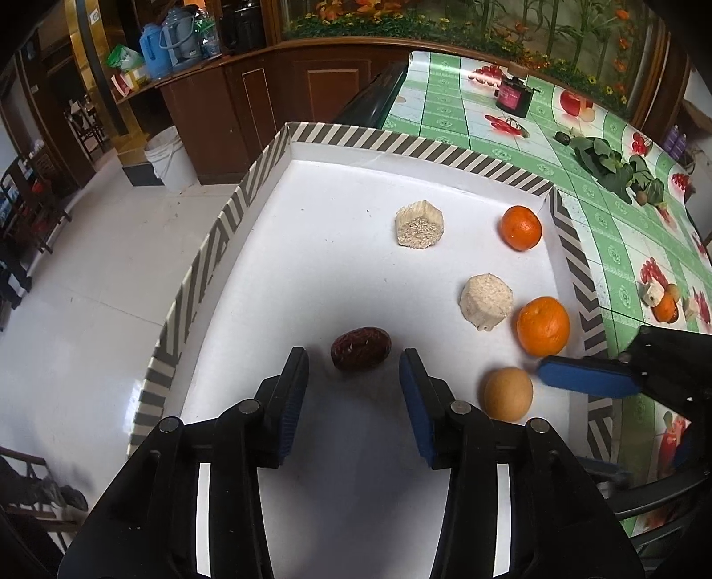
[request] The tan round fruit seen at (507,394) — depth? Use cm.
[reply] 10.6 cm
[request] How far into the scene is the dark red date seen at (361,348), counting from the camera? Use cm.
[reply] 12.1 cm
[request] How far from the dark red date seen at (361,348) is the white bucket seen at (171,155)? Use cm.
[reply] 168.9 cm
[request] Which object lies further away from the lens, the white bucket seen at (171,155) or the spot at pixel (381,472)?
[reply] The white bucket seen at (171,155)
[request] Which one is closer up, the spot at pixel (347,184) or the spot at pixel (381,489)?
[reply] The spot at pixel (381,489)
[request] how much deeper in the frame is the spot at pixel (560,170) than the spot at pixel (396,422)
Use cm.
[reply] 12.4 cm
